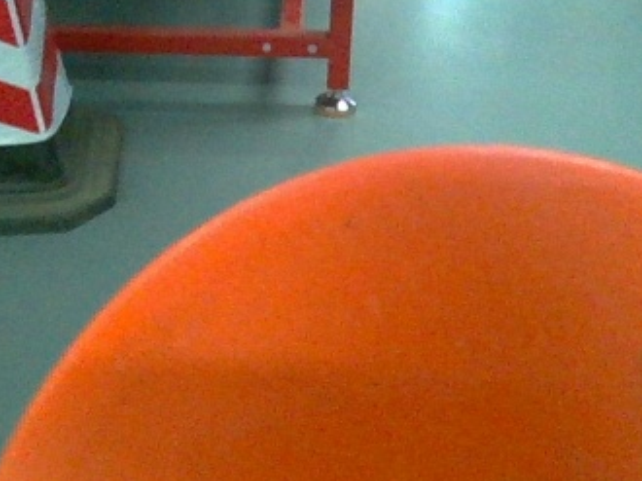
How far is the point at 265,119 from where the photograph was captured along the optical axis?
1420 mm

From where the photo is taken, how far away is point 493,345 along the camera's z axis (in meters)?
0.08

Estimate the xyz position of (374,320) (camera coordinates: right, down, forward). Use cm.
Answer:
(0.6, 0.9, 8.6)

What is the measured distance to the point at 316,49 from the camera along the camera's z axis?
138.2 centimetres

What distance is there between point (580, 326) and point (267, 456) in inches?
1.39

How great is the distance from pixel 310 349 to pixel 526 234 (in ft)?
0.09

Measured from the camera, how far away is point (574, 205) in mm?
94

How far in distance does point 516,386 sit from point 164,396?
3.6 cm

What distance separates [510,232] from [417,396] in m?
0.02

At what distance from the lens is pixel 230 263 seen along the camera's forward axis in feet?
0.30

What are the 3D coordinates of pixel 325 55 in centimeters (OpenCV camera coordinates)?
(0.7, -33.3, 139.3)

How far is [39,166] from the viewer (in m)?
1.13

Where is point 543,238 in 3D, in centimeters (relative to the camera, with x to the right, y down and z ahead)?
(2.5, 0.0, 9.2)

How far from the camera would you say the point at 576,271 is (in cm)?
8.9

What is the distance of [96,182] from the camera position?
116.5 cm

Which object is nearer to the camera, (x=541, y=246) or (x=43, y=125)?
(x=541, y=246)

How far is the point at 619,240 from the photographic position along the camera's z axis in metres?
0.09

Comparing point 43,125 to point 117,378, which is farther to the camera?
point 43,125

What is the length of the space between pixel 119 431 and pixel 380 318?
0.098ft

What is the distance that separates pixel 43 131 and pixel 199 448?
1111 millimetres
